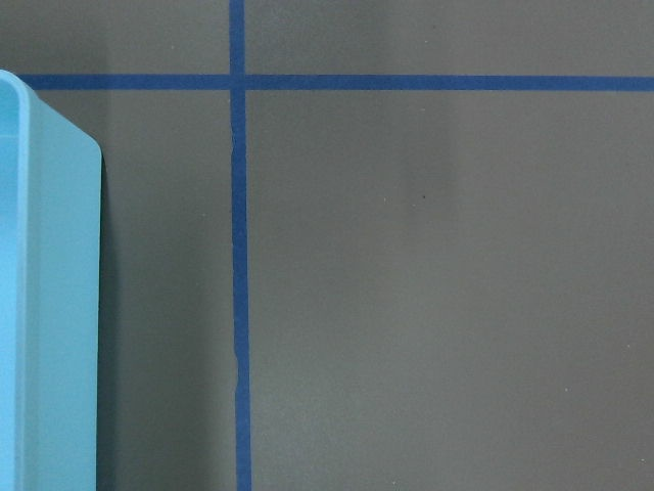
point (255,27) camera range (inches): 12.4
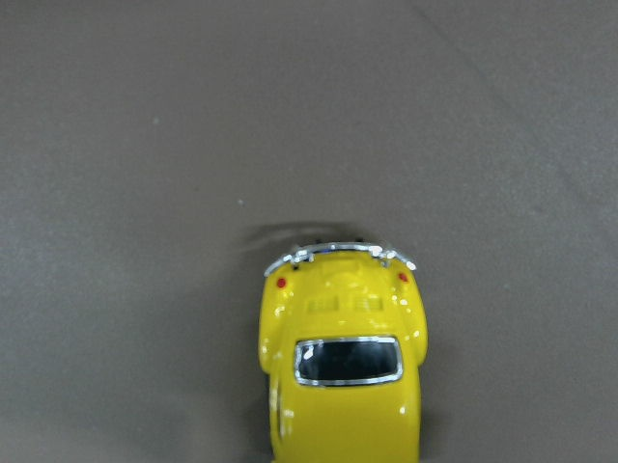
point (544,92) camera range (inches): 4.8
